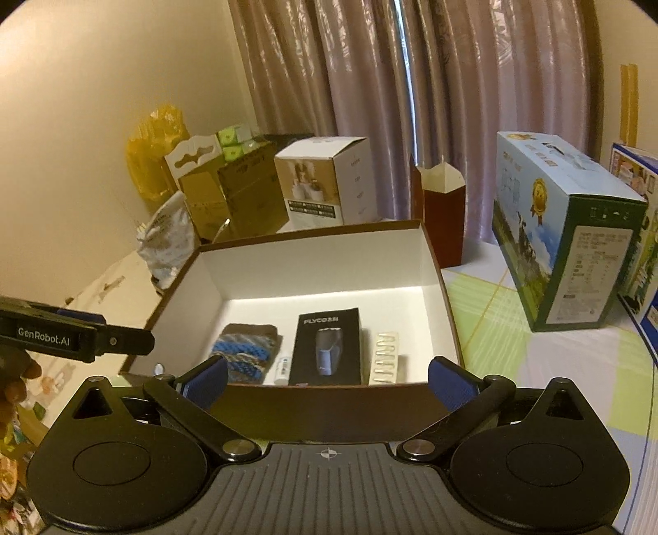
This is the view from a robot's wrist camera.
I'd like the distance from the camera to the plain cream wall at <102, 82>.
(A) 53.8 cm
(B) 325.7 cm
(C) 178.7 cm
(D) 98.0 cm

D

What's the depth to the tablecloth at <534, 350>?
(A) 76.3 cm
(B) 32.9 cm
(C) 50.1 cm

B

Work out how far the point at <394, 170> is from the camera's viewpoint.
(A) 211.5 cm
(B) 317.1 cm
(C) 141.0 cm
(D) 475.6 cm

C

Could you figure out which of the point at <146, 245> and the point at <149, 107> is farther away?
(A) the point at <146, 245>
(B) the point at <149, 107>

B

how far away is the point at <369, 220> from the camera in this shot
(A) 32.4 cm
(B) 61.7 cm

B

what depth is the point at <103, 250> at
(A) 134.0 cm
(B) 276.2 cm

A

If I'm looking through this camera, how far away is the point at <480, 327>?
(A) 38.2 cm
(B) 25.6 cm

A

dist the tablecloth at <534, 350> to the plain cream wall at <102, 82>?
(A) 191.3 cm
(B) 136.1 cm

A

